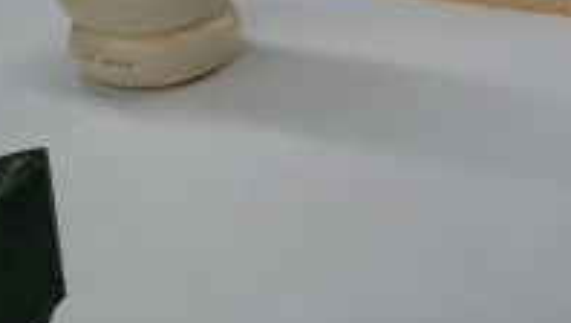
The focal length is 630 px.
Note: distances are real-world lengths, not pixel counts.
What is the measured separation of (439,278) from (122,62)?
20.7 cm

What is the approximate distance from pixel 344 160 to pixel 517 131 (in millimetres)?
83

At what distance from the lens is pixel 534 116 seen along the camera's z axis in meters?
0.299

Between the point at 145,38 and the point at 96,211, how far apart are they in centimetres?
11.3

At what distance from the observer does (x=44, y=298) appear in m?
0.088

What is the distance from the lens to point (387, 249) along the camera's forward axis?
23.1 cm

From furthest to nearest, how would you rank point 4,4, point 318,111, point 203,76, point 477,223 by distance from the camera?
point 4,4 → point 203,76 → point 318,111 → point 477,223

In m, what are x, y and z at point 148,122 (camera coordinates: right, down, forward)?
(-0.071, -0.020, 0.325)

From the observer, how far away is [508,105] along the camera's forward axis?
312 millimetres

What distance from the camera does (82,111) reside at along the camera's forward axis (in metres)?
0.341

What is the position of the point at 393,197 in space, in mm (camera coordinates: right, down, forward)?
(44, 15, 257)

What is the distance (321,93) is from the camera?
33.7 centimetres

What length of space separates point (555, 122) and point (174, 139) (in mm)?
183

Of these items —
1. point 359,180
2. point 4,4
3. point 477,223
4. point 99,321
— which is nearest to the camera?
point 99,321

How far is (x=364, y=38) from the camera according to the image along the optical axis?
15.52 inches

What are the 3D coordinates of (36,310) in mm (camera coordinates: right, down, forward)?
(-34, 20, 86)

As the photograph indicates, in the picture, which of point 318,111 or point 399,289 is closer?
point 399,289

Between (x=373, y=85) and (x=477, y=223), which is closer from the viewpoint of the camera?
(x=477, y=223)

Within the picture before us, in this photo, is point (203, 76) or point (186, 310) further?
point (203, 76)

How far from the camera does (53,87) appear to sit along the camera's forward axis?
1.210 ft

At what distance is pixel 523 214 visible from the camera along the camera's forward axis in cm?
24.2

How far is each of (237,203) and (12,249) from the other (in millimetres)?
182

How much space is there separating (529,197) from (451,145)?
0.154 ft
